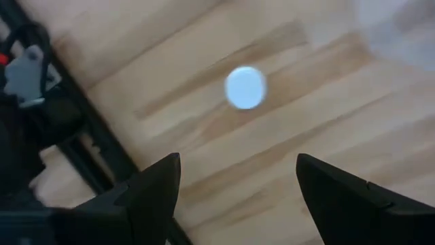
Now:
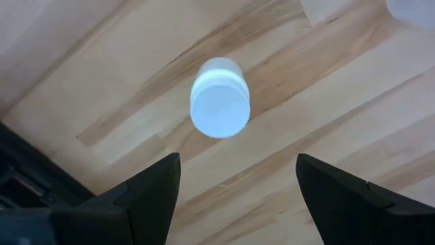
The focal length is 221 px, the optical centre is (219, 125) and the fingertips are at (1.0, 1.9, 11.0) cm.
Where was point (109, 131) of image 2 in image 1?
[158, 109]
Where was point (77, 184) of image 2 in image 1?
[123, 151]
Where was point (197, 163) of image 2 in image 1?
[216, 144]
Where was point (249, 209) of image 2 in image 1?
[252, 193]
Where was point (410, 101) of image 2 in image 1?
[384, 114]
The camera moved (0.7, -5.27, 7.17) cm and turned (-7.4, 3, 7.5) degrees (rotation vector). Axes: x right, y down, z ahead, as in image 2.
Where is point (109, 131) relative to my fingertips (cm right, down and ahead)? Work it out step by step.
In image 1: (158, 109)
Lens distortion: small
Corrected for the turn = (158, 109) rotated by (7.4, -3, -7.5) degrees = (141, 89)
Parallax in y = 89 − 131 = -42 px
Pixels from centre = 89 − 125 = -36 px
Depth = (focal length × move down − pixels from centre × move ahead) ÷ parallax = (221 × (-5.27) − (-36) × 7.17) ÷ (-42) = (-1164.67 − (-258.12)) ÷ (-42) = -906.55 ÷ (-42) = 21.6 cm
Right of the camera = (x − centre x) × depth ÷ focal length = (109 − 219) × 21.6 ÷ 221 = -10.8 cm
Down from the camera = (y − centre y) × depth ÷ focal length = (131 − 125) × 21.6 ÷ 221 = 0.6 cm
Offset = (right, down, depth) − fingertips = (-10.8, 0.6, 21.6) − (1.0, 1.9, 11.0) = (-11.8, -1.3, 10.6) cm
Between the fingers? no
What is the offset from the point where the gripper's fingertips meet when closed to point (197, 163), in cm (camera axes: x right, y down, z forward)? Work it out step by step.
In image 1: (216, 144)
Lens distortion: small
Corrected for the turn = (216, 144) rotated by (7.4, -3, -7.5) degrees = (205, 116)
Parallax in y = 116 − 163 = -47 px
Pixels from centre = 116 − 125 = -9 px
Depth = (focal length × move down − pixels from centre × move ahead) ÷ parallax = (221 × (-5.27) − (-9) × 7.17) ÷ (-47) = (-1164.67 − (-64.53)) ÷ (-47) = -1100.14 ÷ (-47) = 23.4 cm
Right of the camera = (x − centre x) × depth ÷ focal length = (197 − 219) × 23.4 ÷ 221 = -2.3 cm
Down from the camera = (y − centre y) × depth ÷ focal length = (163 − 125) × 23.4 ÷ 221 = 4.0 cm
Offset = (right, down, depth) − fingertips = (-2.3, 4.0, 23.4) − (1.0, 1.9, 11.0) = (-3.3, 2.1, 12.4) cm
Between the fingers? no
